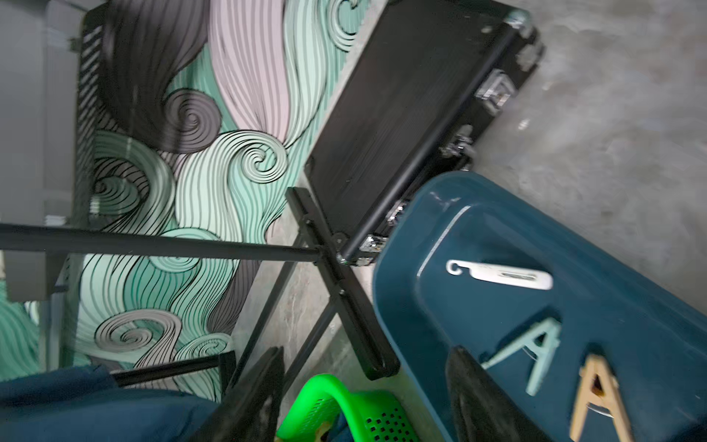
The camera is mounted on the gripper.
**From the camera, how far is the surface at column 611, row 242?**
18.2 cm

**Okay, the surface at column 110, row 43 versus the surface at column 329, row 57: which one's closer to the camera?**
The surface at column 110, row 43

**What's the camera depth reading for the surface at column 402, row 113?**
28.0 cm

